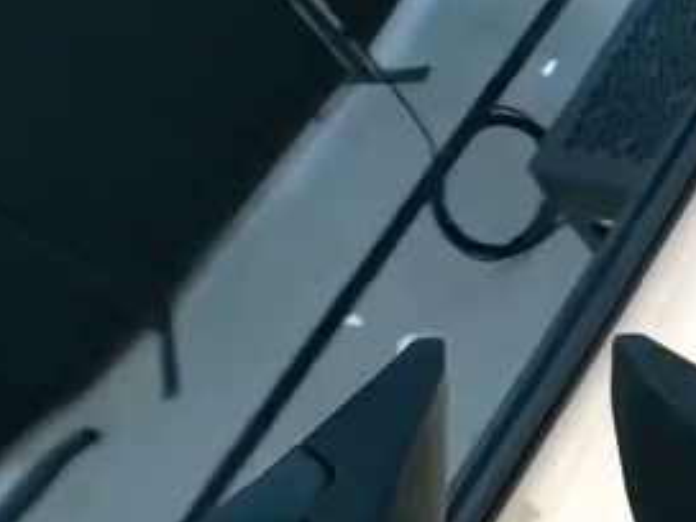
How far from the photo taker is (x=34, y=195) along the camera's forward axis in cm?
188.8

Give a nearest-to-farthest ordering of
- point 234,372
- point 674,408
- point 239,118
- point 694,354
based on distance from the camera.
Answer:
1. point 674,408
2. point 694,354
3. point 234,372
4. point 239,118

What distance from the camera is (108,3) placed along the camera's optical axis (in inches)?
72.65

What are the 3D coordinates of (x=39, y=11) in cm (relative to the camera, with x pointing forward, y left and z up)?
(177.3, 63.4, 52.1)

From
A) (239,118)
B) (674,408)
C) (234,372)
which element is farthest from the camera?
(239,118)

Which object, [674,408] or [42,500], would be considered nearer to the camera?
[674,408]

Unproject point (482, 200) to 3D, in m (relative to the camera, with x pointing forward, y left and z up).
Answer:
(1.647, -0.273, 0.122)

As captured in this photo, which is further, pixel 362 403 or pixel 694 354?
pixel 694 354

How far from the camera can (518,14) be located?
6.364 ft

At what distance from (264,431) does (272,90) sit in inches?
35.32

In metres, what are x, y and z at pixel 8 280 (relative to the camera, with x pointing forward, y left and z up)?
(1.928, 0.741, -0.039)

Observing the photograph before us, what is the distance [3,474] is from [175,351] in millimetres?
544

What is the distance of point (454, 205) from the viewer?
1.69m

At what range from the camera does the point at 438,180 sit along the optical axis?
175.3cm

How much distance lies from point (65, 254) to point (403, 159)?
797 mm

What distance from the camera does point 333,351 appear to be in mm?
1665

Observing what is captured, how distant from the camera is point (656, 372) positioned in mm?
89

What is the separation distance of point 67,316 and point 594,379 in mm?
1808

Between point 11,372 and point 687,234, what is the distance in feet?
6.26

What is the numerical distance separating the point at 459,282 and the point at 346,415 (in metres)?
1.49

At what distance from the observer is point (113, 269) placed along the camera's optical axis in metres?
2.04

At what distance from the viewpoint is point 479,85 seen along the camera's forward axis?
1.87m

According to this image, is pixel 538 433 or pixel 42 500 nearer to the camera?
pixel 538 433
